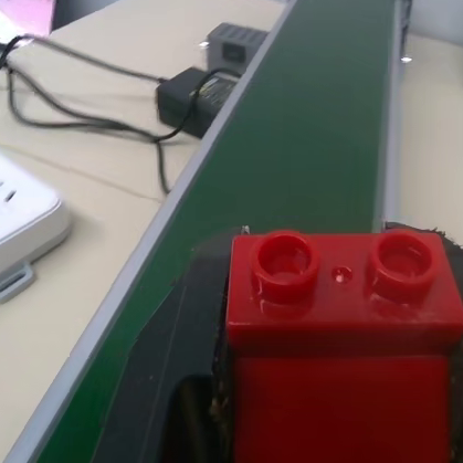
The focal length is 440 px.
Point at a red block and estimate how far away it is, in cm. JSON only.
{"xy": [346, 324], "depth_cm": 6.3}
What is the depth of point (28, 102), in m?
0.365
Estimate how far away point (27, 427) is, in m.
0.120
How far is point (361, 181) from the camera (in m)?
0.207
